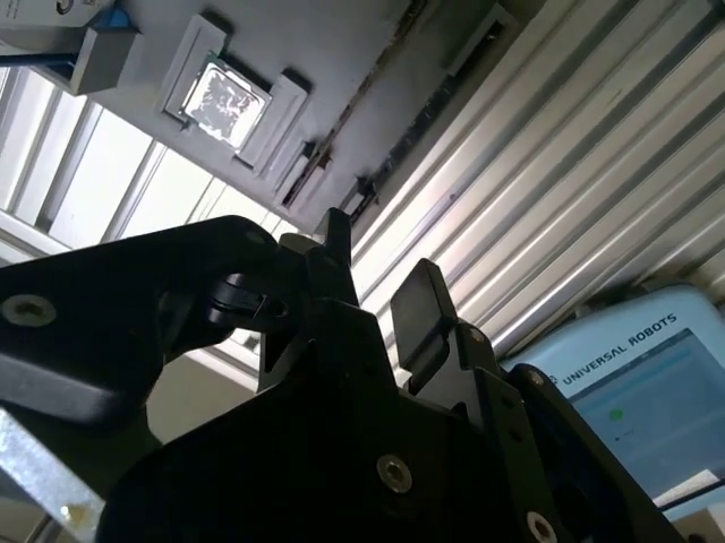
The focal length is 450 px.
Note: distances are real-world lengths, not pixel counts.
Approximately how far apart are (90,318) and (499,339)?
0.968 feet

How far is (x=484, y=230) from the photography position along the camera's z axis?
0.930 feet

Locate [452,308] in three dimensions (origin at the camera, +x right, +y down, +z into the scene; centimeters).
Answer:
(2.6, 1.1, 12.8)

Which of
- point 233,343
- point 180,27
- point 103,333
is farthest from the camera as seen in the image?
point 233,343

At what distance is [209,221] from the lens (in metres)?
0.101

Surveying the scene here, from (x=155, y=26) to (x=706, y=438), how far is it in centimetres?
44.9

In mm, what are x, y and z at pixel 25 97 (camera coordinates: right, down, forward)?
(-190, -98, 251)

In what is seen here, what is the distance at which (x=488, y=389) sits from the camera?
0.300 ft

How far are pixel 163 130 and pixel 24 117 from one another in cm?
8.5

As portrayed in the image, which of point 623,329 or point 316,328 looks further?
point 623,329

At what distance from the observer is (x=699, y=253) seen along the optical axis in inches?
11.33

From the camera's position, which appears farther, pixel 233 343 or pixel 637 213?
pixel 233 343

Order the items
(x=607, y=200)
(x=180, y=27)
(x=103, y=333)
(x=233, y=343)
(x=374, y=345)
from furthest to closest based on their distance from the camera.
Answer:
(x=233, y=343)
(x=607, y=200)
(x=180, y=27)
(x=374, y=345)
(x=103, y=333)

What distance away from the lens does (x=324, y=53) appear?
0.748 feet

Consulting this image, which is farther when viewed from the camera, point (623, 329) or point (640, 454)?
point (640, 454)

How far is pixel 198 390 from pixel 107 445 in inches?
12.56

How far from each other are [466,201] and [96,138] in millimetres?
223

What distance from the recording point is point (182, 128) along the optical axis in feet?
0.796

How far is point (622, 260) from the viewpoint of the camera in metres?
0.291

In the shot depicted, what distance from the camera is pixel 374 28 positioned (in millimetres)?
222

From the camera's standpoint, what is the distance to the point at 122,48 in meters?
0.220

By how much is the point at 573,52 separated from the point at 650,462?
30.9 cm

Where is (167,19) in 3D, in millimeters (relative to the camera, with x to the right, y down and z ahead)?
(-97, -126, 222)
